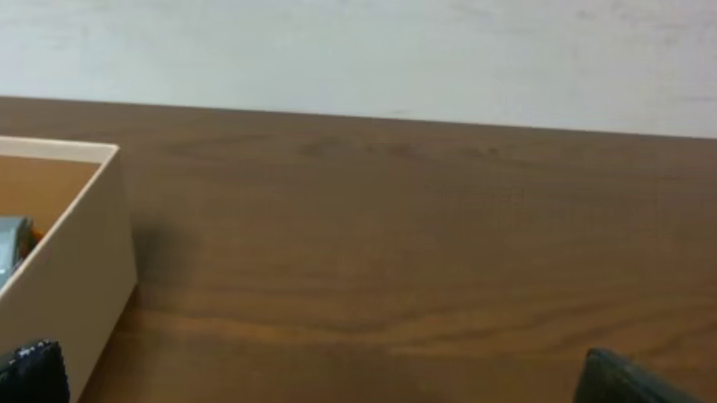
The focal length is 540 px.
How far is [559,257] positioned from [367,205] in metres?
0.16

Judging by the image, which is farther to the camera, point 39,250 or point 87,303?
point 87,303

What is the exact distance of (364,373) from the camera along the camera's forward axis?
314 mm

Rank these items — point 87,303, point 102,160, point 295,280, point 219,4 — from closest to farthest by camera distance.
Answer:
point 87,303 → point 102,160 → point 295,280 → point 219,4

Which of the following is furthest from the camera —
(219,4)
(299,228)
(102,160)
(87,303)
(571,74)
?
(571,74)

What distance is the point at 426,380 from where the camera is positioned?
31.5cm

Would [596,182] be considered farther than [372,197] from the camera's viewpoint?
Yes

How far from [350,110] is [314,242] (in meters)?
0.24

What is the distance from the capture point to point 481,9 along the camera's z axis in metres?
0.56

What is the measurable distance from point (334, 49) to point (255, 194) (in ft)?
0.67

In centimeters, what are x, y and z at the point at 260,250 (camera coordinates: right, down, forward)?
(-7.3, 3.6, 39.9)

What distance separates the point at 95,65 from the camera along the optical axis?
1.865 feet

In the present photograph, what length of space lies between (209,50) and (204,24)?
0.03m

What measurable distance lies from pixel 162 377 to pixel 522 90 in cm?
48.9

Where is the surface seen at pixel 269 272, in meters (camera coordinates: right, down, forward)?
(-0.064, 0.050, 0.380)

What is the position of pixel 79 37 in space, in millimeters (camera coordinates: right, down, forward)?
(-300, -176, 551)

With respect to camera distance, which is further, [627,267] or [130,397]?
[627,267]

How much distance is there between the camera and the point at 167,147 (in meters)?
0.52

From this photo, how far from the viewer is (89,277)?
274mm

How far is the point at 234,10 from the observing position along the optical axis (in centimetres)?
54.7

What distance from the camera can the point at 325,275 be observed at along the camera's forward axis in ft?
1.26

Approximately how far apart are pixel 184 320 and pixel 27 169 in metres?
0.13

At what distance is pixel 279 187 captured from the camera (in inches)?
18.71
